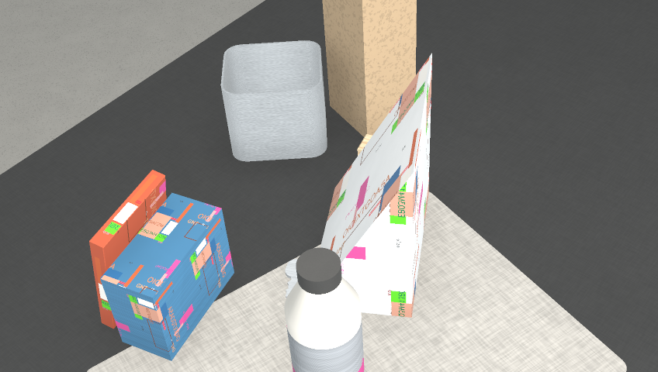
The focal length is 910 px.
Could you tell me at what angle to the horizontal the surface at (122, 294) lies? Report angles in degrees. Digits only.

90

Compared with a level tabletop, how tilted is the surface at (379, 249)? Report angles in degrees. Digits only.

90

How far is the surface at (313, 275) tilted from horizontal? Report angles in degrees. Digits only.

0

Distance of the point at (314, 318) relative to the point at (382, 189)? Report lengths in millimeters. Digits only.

130

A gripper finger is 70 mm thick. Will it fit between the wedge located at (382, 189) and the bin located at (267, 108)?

No

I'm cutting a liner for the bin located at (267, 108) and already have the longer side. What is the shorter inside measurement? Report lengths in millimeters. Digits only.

77

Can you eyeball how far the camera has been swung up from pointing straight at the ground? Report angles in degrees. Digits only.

46

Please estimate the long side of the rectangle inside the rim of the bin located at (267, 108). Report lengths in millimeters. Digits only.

91

